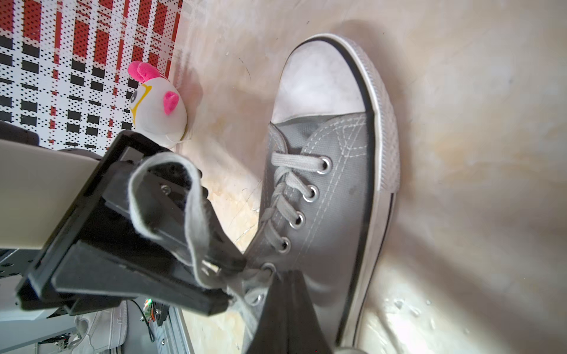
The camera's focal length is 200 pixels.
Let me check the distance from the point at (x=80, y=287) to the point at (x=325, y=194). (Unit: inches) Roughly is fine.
~5in
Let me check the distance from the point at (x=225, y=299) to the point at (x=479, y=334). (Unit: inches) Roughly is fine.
~5in
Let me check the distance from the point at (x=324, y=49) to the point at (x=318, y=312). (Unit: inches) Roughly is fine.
~5in
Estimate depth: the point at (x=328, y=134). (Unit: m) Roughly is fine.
~0.11m
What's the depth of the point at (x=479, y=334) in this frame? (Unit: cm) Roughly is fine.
~9cm
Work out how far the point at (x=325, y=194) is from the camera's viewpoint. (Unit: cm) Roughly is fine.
~11cm
